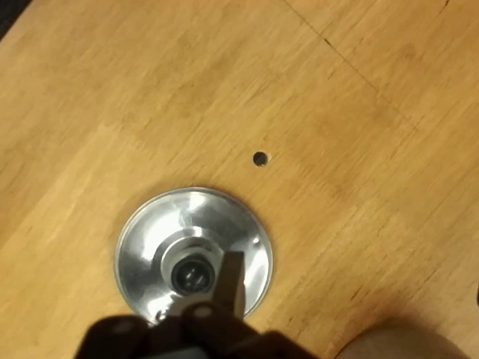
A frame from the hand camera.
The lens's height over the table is 275 millimeters.
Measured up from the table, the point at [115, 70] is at 0 millimeters.
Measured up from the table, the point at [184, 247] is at 18 millimeters.
